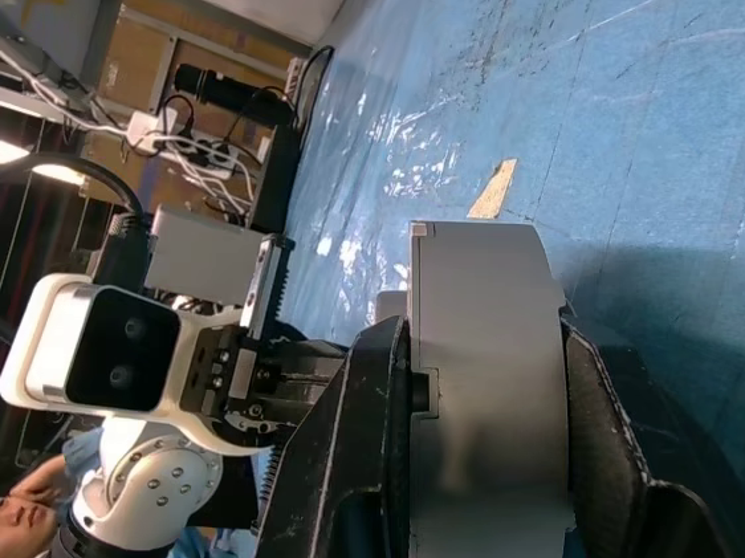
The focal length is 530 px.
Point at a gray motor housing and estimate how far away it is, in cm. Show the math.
Pixel: (483, 404)
Edge pixels: (416, 411), (567, 410)
Apparent size = sqrt((567 - 416)**2 + (411 - 410)**2) = 151 px
Physical size ~ 2.3 cm
Depth = focal length * physical size / apparent size = 530 * 2.3 / 151 = 8.1 cm
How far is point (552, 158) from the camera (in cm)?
17.7
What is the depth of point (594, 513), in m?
0.071
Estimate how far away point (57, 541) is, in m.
0.276
